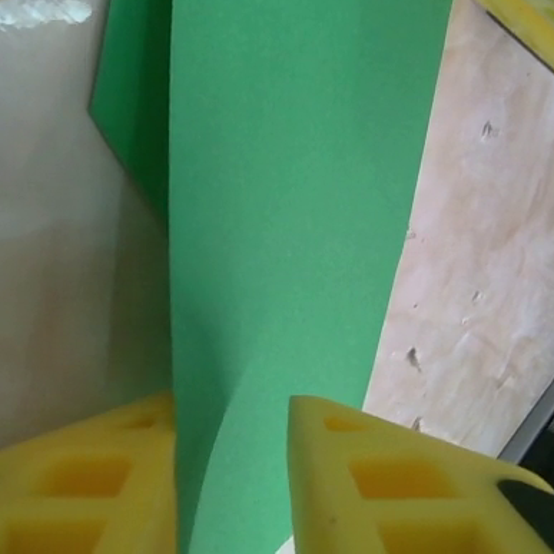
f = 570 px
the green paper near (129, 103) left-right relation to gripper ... left
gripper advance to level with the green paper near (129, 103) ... 0.5 in
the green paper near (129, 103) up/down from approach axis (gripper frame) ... up: 2.0 in
